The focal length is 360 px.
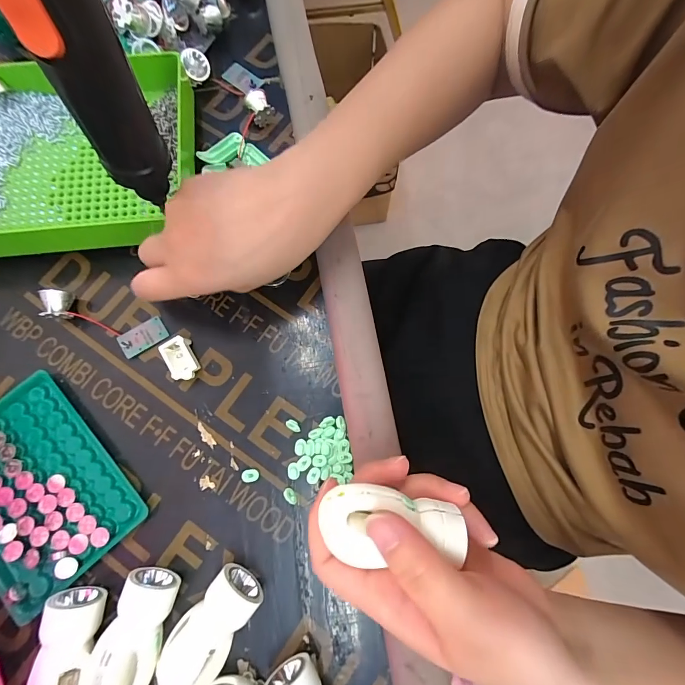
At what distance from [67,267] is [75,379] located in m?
0.091

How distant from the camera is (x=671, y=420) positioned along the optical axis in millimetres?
202

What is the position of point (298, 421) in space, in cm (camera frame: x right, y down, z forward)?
(-3.0, 5.5, 25.1)

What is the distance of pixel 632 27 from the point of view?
0.196 meters

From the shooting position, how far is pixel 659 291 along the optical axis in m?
0.205

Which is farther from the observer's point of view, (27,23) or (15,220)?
(15,220)

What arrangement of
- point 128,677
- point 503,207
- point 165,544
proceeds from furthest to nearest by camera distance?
point 503,207
point 165,544
point 128,677

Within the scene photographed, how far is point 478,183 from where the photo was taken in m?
1.122

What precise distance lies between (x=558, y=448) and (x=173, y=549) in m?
0.284

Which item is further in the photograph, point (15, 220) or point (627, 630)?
point (15, 220)

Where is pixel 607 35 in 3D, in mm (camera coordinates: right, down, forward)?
(153, -177, 208)

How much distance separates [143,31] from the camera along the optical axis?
28.1cm

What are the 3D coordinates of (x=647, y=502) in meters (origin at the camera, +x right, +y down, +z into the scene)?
(0.183, 0.096, 0.216)

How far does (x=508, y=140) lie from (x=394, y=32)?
0.432 metres

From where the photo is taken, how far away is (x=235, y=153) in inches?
11.69

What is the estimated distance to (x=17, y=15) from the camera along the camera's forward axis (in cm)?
11.5

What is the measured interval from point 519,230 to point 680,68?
119.2 centimetres

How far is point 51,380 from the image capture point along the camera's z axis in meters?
0.255

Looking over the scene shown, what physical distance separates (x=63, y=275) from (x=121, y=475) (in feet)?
0.528

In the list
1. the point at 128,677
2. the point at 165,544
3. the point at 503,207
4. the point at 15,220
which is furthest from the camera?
the point at 503,207

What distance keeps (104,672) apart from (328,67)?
1310 millimetres

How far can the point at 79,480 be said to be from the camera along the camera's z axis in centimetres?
23.9

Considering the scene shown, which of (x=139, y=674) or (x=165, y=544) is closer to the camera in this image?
(x=139, y=674)
